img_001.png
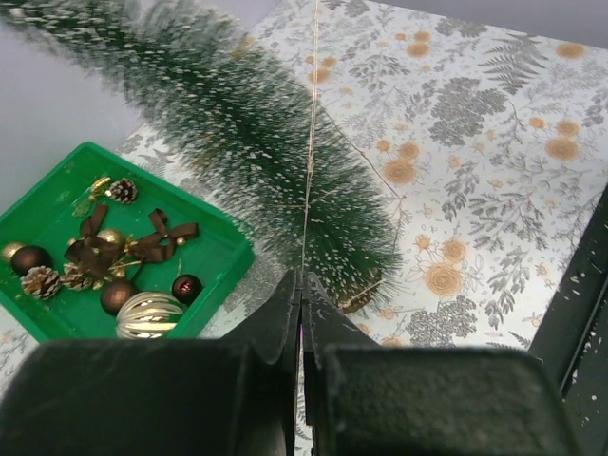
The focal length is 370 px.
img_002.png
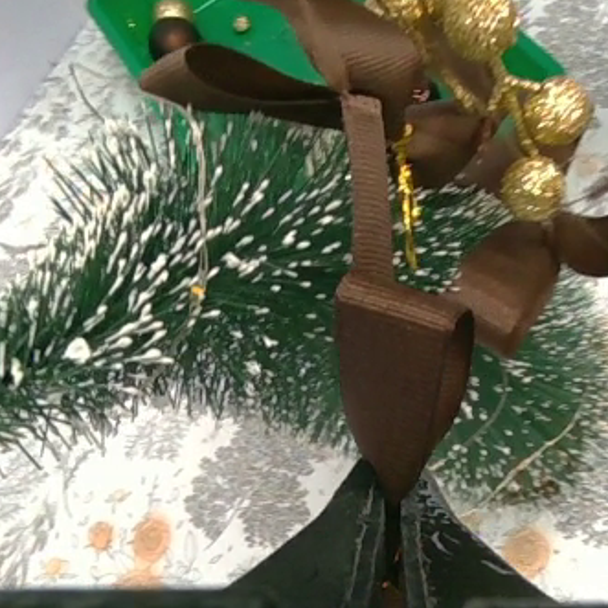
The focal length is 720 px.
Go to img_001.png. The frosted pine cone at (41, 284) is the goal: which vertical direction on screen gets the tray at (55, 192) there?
down
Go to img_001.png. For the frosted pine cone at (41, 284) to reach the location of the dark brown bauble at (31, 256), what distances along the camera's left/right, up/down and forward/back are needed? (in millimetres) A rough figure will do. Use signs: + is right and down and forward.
[-33, -35, +26]
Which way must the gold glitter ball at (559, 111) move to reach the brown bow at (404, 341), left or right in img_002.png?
left
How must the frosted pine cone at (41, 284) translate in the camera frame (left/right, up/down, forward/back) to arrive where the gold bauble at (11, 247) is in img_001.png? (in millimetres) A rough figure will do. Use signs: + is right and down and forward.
[-77, -48, +46]
